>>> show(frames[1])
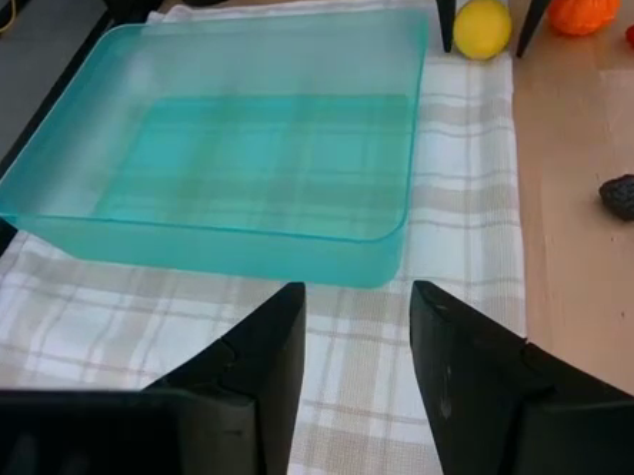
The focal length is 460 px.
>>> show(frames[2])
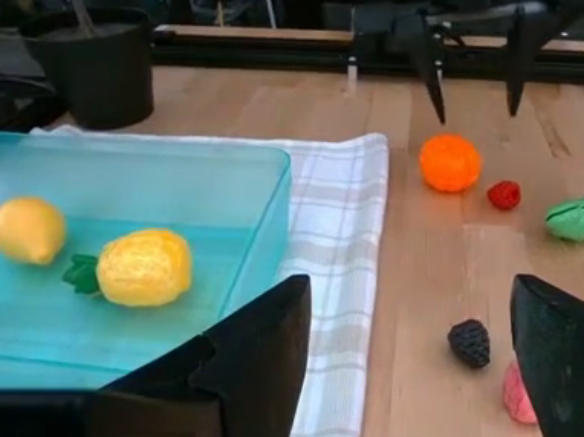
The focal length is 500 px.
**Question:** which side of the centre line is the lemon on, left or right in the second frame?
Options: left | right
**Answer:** left

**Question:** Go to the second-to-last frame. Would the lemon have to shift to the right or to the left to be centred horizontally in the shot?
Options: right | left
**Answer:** left

